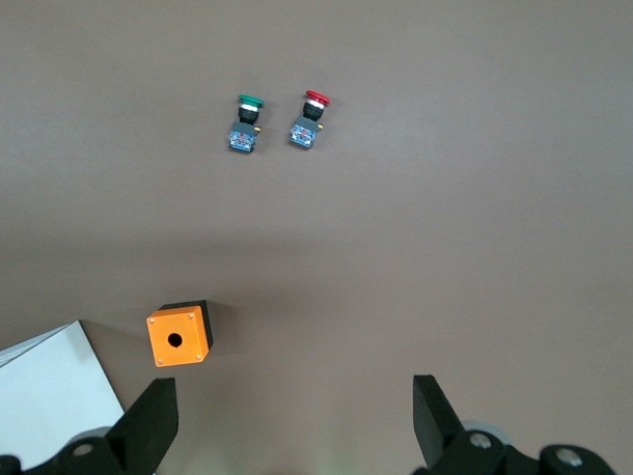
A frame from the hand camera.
[INFO] foreground pick, the red button @ (309, 118) vs the spot at (146, 437): The spot at (146, 437).
[INFO] measured depth of the spot at (333, 143): 61.1 cm.
[INFO] the spot at (106, 445) z distance from camera: 10.8 cm.
[INFO] the spot at (219, 406) camera distance: 67.9 cm.
[INFO] distance the spot at (106, 445) to the red button @ (309, 118): 54.3 cm.
[INFO] distance from camera to the spot at (394, 25): 58.3 cm.
